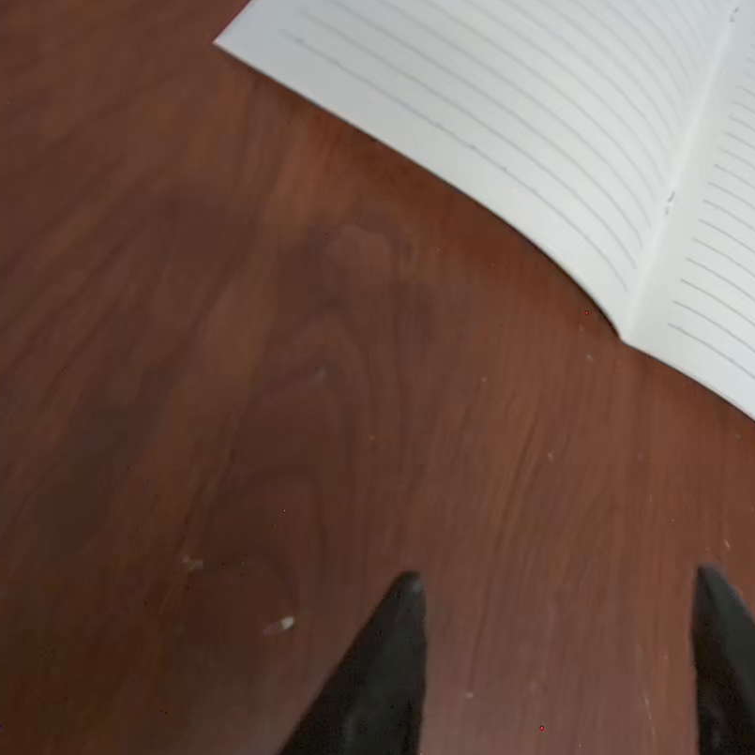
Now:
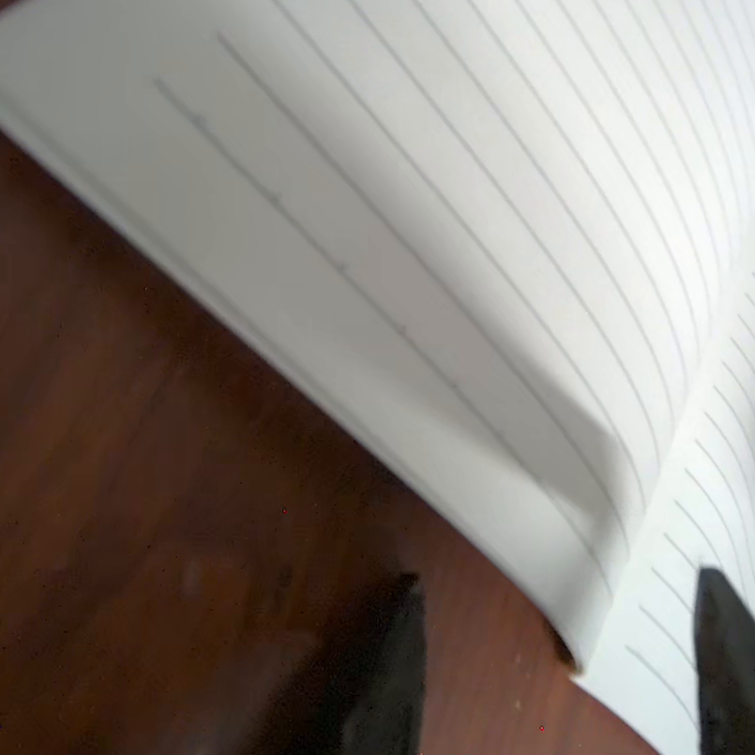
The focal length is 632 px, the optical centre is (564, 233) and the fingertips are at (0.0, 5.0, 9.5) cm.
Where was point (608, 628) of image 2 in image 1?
[645, 310]
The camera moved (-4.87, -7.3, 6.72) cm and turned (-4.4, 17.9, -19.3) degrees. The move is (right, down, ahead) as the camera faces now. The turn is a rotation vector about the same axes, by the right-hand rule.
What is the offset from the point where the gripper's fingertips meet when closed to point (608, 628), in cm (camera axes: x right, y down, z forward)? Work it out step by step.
Same point in image 1: (645, 310)
Lens distortion: small
Without the rotation = (645, 310) rotated by (4.4, -17.9, 19.3) degrees = (427, 252)
Parallax in y = 252 − 628 = -376 px
Pixels from centre = 252 − 233 = 19 px
Depth = (focal length × move down − pixels from centre × move ahead) / parallax = (632 × (-7.3) − 19 × 6.72) / (-376) = (-4613.6 − 127.68) / (-376) = -4741.28 / (-376) = 12.6 cm
Right of the camera ≈ 0.9 cm
Down from the camera ≈ 7.4 cm
From the fingertips = (right, down, depth) − fingertips = (0.9, 7.4, 12.6) − (0.0, 5.0, 9.5) = (0.9, 2.4, 3.1) cm
Would closing now pinch that exact spot? no
